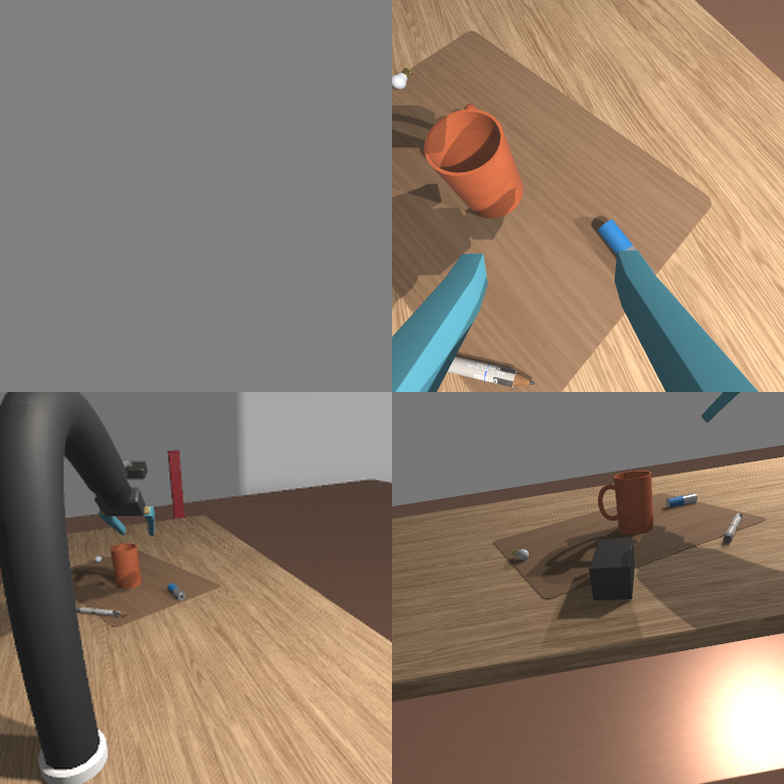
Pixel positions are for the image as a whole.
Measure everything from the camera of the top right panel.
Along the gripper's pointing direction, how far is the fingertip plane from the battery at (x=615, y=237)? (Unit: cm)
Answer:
approximately 14.9 centimetres
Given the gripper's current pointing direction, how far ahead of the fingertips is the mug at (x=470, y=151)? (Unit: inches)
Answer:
approximately 8.2 inches
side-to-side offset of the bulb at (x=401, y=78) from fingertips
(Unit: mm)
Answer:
222 millimetres to the left
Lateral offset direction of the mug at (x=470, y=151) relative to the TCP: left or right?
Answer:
left
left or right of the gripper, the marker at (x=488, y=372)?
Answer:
left
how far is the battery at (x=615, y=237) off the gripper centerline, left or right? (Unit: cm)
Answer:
6.7 centimetres to the right
